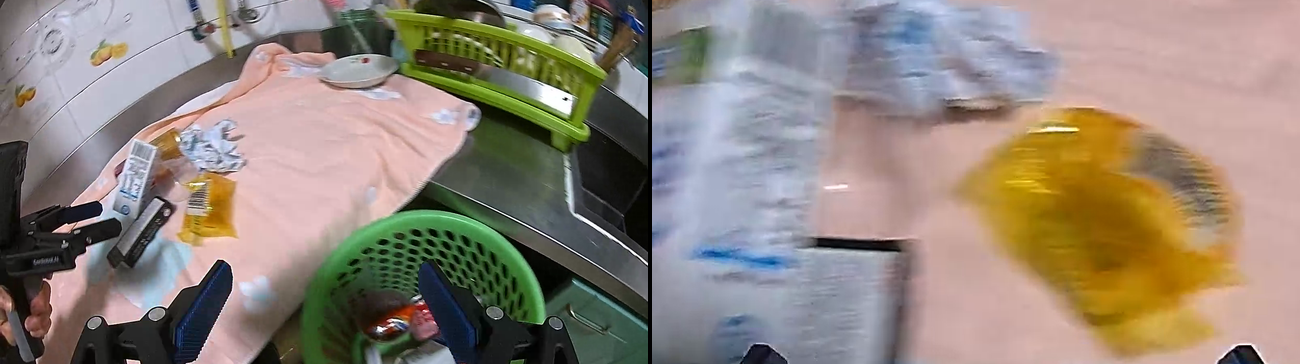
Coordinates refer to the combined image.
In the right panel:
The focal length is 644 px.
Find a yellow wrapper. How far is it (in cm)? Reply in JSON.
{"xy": [1113, 231], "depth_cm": 21.5}
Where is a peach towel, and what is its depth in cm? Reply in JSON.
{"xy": [1102, 12], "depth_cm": 34.9}
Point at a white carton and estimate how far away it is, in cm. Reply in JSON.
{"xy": [717, 178], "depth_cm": 15.7}
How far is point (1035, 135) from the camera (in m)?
0.24
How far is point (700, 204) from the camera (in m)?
0.15
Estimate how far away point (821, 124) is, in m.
0.18
